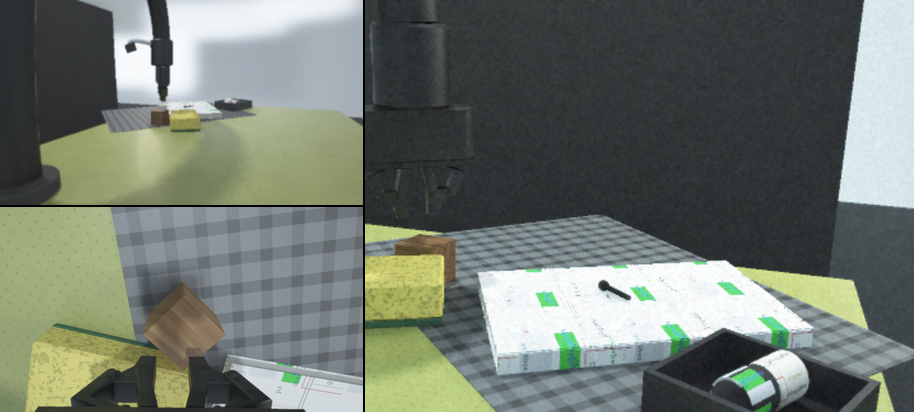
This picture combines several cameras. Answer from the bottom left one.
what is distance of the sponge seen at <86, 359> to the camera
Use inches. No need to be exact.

7 in.

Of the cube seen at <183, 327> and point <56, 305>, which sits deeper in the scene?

Point <56, 305>.

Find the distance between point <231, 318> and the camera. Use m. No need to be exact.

0.21 m.

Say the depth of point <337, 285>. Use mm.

207 mm.

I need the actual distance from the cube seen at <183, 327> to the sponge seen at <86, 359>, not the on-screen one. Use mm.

70 mm.

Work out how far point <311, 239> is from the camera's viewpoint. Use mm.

195 mm.

